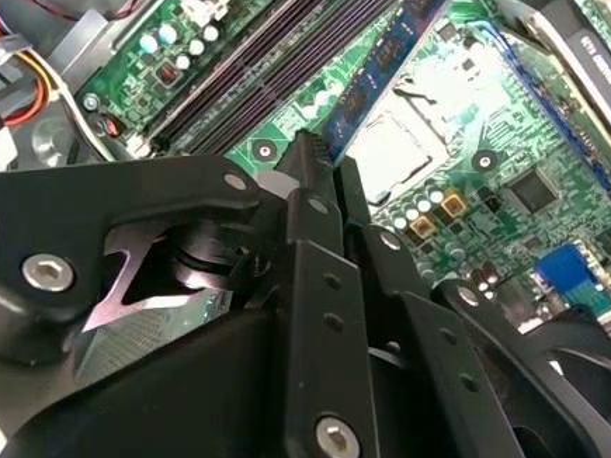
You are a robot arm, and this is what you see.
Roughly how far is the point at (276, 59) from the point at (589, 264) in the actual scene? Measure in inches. 7.4 inches
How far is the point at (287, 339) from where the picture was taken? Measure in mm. 80 millimetres
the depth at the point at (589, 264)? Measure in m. 0.289 metres
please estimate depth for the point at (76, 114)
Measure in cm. 24.9 centimetres
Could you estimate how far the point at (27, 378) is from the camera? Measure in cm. 7.1 centimetres
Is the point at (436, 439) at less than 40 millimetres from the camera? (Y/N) N
